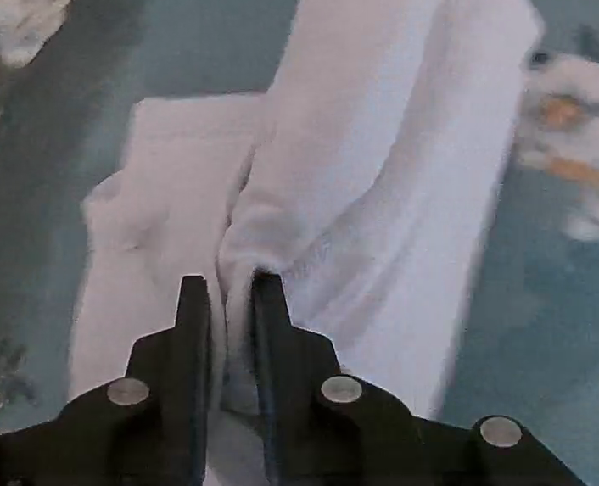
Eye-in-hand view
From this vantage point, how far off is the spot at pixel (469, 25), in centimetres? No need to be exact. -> 15cm
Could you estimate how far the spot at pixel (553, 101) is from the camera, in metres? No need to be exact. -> 0.26m
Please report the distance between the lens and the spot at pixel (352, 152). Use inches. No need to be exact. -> 5in
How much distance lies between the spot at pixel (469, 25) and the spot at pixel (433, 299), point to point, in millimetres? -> 88mm
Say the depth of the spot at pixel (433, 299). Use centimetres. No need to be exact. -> 16cm
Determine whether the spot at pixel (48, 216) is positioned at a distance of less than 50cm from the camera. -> yes
